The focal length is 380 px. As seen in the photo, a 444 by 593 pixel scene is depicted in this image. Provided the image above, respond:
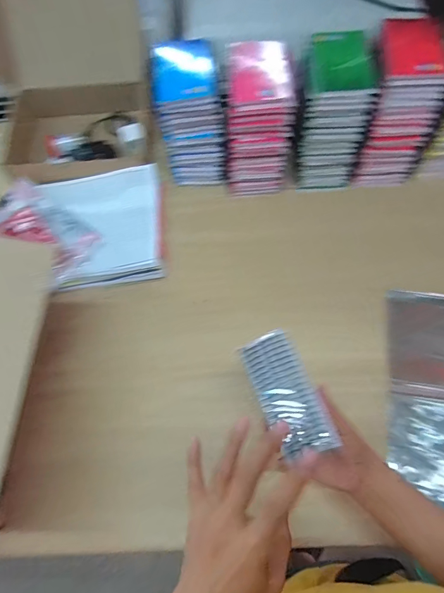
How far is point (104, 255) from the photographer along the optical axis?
68.1cm

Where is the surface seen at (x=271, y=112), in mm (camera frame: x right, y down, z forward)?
(76, -280, 582)

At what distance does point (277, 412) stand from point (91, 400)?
36.4cm

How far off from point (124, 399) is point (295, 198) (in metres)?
0.535

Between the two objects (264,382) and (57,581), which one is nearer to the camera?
(264,382)

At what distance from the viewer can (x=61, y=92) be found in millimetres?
804

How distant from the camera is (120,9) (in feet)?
2.516

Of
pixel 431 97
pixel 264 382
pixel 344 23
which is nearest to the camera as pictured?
pixel 264 382

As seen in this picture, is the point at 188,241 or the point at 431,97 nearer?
the point at 431,97

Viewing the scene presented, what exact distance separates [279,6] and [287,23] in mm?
52

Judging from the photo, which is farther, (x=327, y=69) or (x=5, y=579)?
(x=5, y=579)

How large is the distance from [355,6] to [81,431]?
993 millimetres

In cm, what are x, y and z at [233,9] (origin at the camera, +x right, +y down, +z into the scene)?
(2.7, -65.3, 88.0)

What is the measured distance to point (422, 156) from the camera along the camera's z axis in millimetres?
693

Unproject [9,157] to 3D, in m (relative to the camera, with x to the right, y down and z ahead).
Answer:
(-0.432, -0.280, 0.776)

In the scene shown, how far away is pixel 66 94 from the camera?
2.651 ft

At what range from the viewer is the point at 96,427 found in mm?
602

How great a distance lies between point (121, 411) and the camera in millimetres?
614

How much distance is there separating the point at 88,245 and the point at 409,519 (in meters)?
0.624

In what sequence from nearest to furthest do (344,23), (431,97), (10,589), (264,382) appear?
(264,382)
(431,97)
(344,23)
(10,589)

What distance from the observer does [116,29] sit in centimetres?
78.9

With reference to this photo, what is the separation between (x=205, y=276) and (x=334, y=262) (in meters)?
0.281

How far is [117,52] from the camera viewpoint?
2.669 feet
